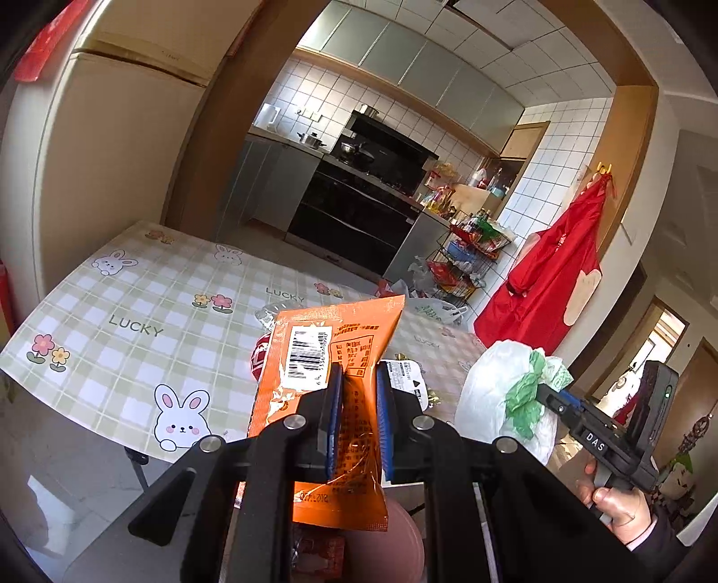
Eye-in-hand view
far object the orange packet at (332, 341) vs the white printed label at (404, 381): the white printed label
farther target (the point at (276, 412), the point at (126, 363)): the point at (126, 363)
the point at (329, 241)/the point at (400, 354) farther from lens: the point at (329, 241)
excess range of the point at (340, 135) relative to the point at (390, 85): 0.40 meters
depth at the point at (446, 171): 2.39 meters
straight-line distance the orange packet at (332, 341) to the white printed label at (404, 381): 0.36 meters
